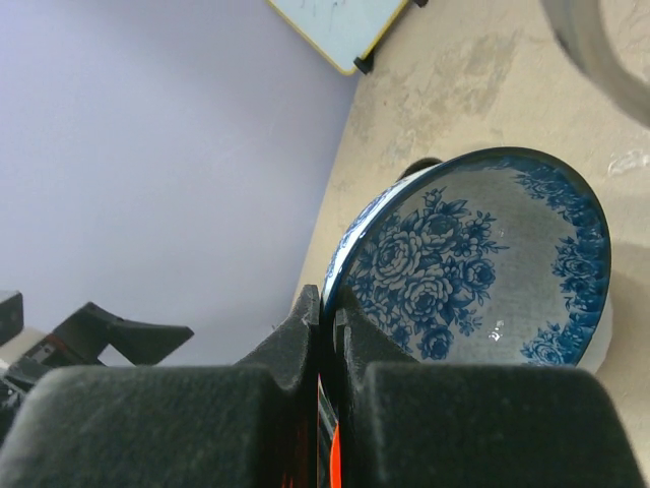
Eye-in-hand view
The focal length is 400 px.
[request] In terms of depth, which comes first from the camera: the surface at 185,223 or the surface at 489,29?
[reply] surface at 489,29
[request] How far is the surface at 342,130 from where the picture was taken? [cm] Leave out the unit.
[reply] 76.7
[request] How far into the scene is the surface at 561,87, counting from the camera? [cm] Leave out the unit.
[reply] 30.6
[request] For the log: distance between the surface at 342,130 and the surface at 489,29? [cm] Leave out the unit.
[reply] 39.0
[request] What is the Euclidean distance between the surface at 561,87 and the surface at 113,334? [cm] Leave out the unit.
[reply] 49.1
